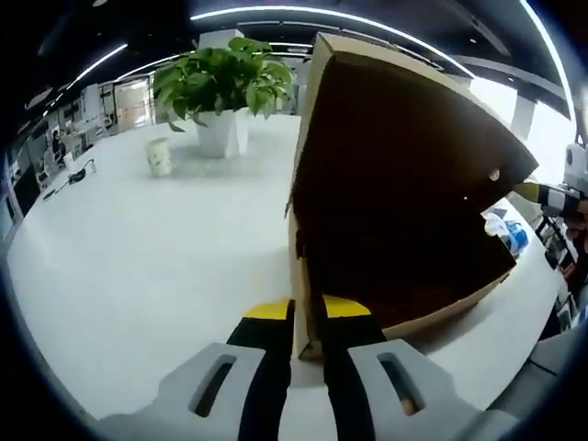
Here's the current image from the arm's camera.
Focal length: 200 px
- Under 570 mm from the camera, the potted plant @ (220,91)?
- yep
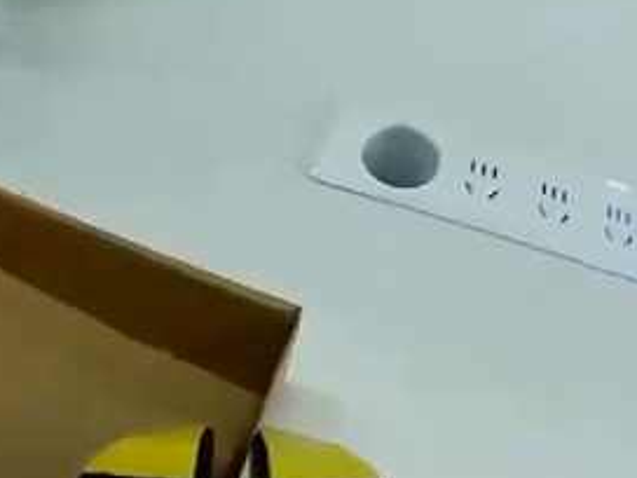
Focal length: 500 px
- Under 400 mm from the camera, the socket strip @ (563,223)?
- yep
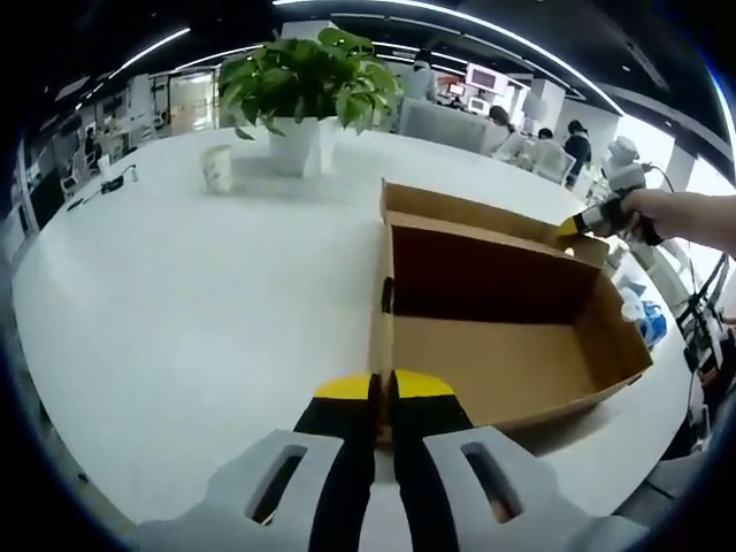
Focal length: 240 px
- Under 400 mm from the camera, the shoe box @ (506,334)?
- yep
